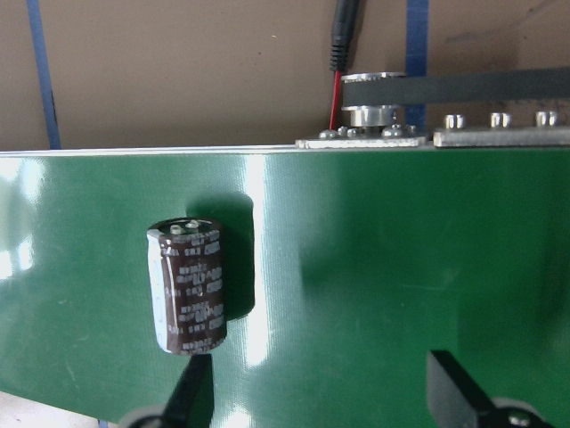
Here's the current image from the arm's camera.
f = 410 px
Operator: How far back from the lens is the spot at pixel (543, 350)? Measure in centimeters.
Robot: roughly 14.9 centimeters
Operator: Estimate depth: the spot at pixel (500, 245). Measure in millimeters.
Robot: roughly 146 millimeters
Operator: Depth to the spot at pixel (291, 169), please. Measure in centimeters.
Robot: roughly 16.5 centimeters
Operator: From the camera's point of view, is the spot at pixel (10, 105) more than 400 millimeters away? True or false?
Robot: false
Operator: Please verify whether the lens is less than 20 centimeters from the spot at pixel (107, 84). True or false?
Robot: false
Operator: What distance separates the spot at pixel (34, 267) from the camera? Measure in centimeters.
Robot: roughly 23.0 centimeters
